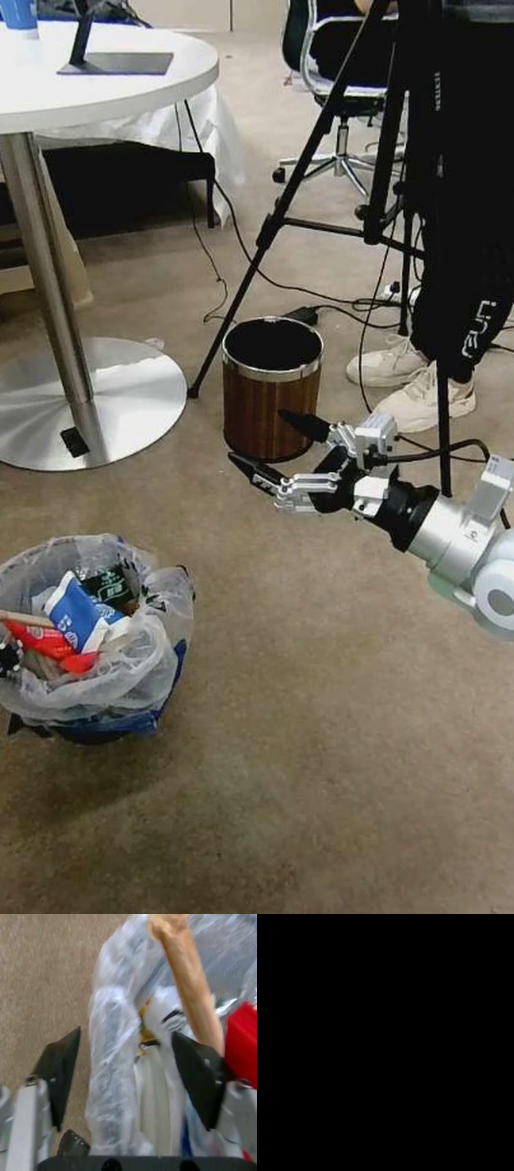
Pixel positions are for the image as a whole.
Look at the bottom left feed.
- Roughly how far is point (23, 930) from point (59, 1012) in the actual scene, in millimetres? A rough figure will do. Number only.
= 181
- please estimate depth for point (60, 929)
Use millimetres. A rough figure will do. Number only.
= 426
- Estimate the distance that separates point (12, 978) and point (6, 1022). Use millimetres. A rough figure will do. Number only.
= 77
- Not the pixel distance, the real one: how far is point (5, 932) from point (9, 968), in millimetres? A rough figure will do. Number only.
= 77
- What distance separates point (59, 1012) from the camera, in millimetres? A rough figure will do. Number only.
= 368
- Say the depth of point (12, 978). Use millimetres. A rough figure will do. Number only.
= 352
